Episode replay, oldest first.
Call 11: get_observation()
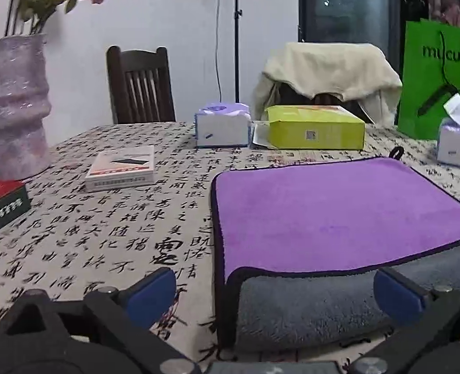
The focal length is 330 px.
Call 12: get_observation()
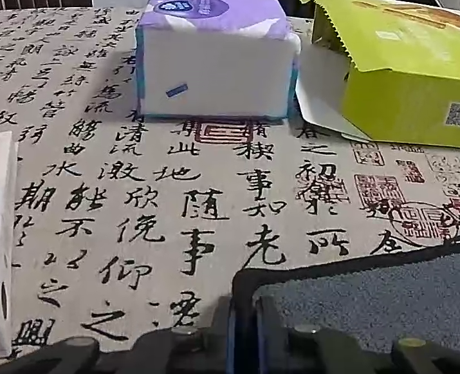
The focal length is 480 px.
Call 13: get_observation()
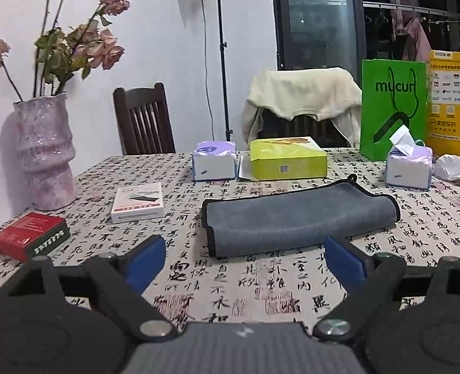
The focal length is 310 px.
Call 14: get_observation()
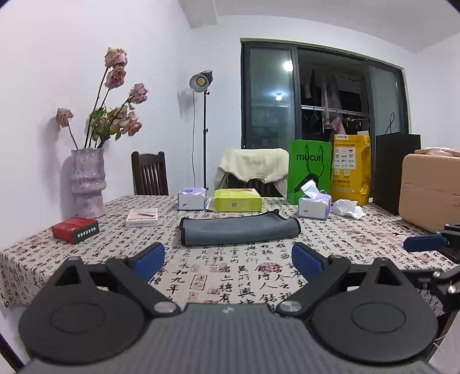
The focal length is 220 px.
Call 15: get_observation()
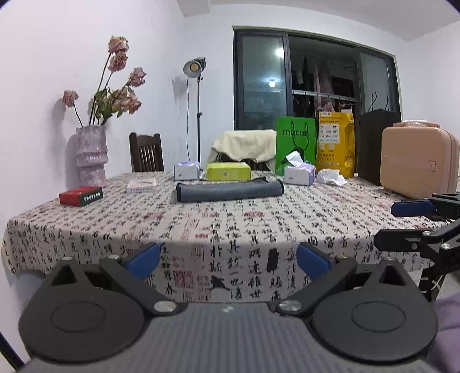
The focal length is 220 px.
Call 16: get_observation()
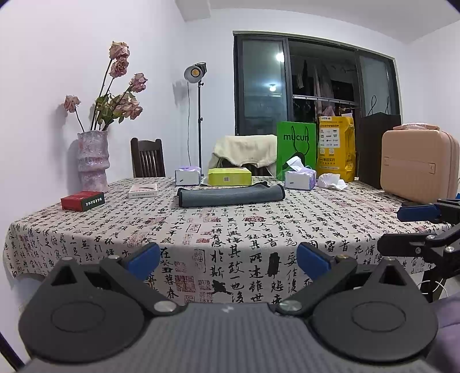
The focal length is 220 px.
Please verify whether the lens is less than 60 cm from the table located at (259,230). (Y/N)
Y
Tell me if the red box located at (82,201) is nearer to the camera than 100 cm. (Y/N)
Y
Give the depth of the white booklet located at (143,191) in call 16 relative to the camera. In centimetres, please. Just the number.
65.1
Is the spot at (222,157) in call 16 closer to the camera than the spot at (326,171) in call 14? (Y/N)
N
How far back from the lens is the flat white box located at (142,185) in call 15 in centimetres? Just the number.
64.7
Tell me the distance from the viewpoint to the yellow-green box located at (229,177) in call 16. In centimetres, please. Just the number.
82.7
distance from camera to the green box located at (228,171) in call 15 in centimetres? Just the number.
82.2
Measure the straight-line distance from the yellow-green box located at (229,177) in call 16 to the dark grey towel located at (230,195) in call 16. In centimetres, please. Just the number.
27.8
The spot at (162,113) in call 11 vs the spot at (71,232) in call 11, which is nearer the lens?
spot at (71,232) in call 11
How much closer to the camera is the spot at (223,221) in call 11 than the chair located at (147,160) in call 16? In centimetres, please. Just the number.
105.4
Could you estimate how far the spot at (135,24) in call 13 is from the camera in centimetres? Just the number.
112.7
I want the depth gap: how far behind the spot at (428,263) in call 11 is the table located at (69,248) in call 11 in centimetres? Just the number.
8.2
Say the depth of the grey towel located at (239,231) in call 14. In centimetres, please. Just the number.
48.7
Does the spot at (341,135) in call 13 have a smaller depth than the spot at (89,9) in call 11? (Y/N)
N
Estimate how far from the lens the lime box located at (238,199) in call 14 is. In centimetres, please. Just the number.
75.1
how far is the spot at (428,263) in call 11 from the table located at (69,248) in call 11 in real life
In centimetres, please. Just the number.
30.9
